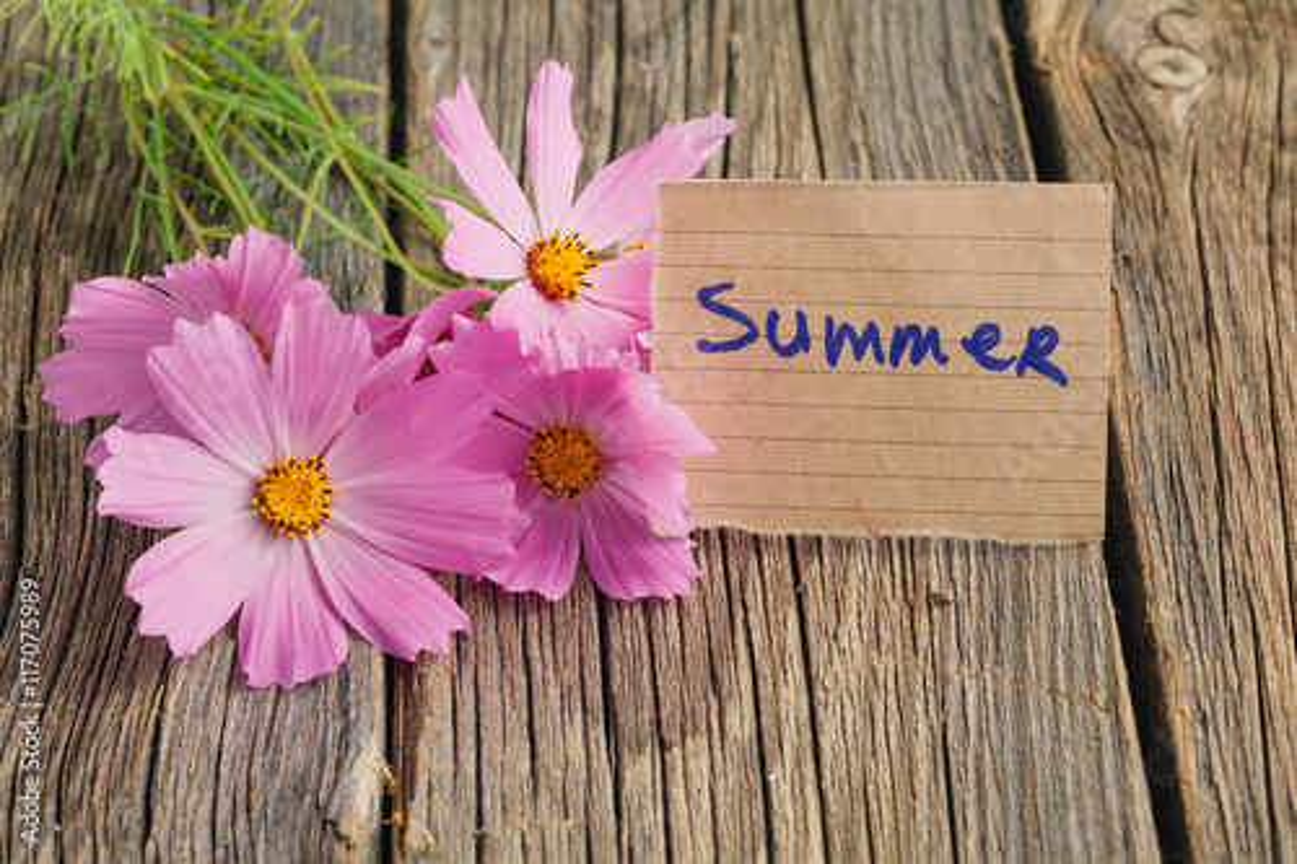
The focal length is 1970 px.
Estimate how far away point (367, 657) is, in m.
0.354
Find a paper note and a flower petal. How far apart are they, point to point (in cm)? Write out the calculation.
Paper note: pixel (888, 354), depth ≈ 37.2 cm
Flower petal: pixel (434, 517), depth ≈ 34.3 cm
Gap in the image plane ≈ 8.8 cm
Depth gap = 37.2 - 34.3 = 2.9 cm
Straight-line distance = sqrt(gap in the image plane^2 + depth gap^2) = sqrt(8.8^2 + 2.9^2) = 9.3 cm
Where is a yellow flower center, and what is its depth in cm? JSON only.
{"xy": [294, 496], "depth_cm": 34.3}
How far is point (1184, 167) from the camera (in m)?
0.437
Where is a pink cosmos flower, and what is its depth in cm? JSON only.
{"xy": [302, 496], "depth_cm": 34.4}
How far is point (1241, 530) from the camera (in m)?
0.377
